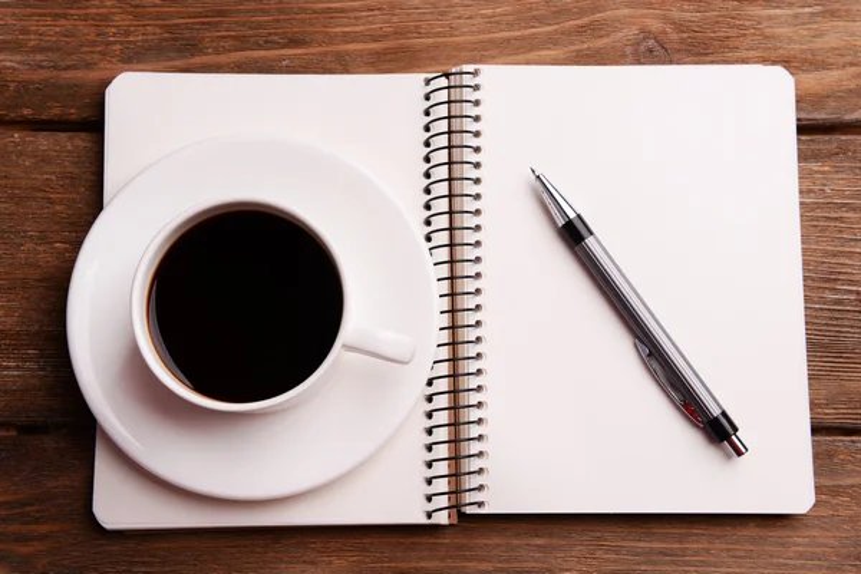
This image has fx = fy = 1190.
Judging true size rather than image size, which is larger, the notebook near (x=530, y=294) or the ballpoint pen near (x=645, y=326)? Format: JSON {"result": "notebook"}
Estimate the white coffee cup near (x=343, y=337)'s real width, not how big it looks in the image. Give it in mm. Roughly is fine. Format: JSON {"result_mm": 75}
Tell me if the white saucer is wider than 300 mm. Format: JSON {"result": false}
open gripper how much for the ballpoint pen near (x=645, y=326) in mm? Roughly is fine. Format: JSON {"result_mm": 9}
What gripper opening do I need for the coffee cup near (x=248, y=309) in mm? Roughly is fine. Format: JSON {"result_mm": 77}
Distance of the metal spiral coil from the lens in mm? Roughly is fine. Format: JSON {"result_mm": 478}
real length of the metal spiral coil in mm? Roughly is fine. Format: JSON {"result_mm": 178}
